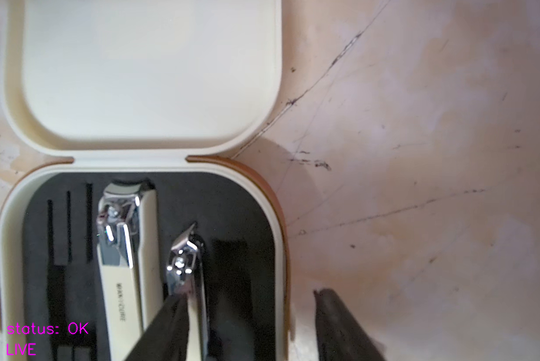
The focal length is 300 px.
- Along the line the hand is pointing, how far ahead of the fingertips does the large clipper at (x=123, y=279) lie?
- 9 mm
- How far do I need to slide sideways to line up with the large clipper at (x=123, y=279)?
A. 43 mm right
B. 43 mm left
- B
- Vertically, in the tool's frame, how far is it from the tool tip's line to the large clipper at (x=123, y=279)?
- 6 mm up
